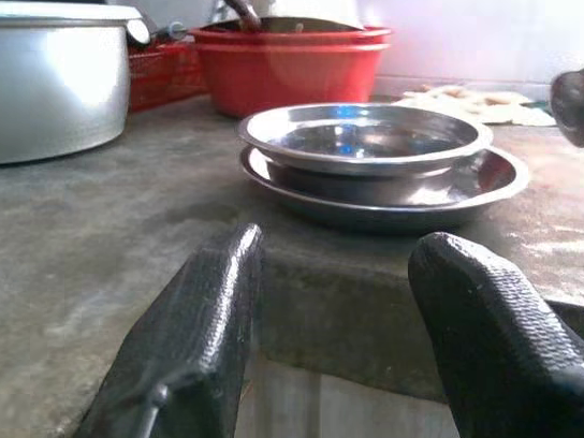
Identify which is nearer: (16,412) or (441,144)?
(16,412)

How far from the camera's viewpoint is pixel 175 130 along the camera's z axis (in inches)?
19.41

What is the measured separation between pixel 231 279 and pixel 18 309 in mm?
159

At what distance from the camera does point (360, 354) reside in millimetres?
238

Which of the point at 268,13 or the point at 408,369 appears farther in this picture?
the point at 268,13

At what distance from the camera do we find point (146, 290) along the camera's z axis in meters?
0.201

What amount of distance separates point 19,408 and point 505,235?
24.1 centimetres

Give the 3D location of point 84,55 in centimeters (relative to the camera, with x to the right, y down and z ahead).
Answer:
(-17.2, -13.6, 35.9)

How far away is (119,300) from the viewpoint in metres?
0.194

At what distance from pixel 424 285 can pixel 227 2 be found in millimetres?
363

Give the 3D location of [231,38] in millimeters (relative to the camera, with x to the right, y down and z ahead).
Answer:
(-66, -199, 473)

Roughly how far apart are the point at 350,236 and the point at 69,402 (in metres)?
0.154

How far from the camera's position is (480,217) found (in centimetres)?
27.2

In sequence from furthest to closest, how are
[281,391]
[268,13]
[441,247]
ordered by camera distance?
[268,13] → [281,391] → [441,247]

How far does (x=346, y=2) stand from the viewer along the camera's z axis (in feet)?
1.723

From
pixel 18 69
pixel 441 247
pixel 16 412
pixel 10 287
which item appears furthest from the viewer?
pixel 18 69

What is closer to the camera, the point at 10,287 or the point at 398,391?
the point at 10,287

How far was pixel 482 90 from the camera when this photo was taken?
68.1 centimetres

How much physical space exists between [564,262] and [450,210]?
0.067 meters

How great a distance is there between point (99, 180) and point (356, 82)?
0.328m

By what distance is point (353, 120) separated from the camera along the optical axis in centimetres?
33.5

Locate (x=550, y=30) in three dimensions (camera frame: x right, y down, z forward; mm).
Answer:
(387, -282, 622)

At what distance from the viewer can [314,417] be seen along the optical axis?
0.952 ft
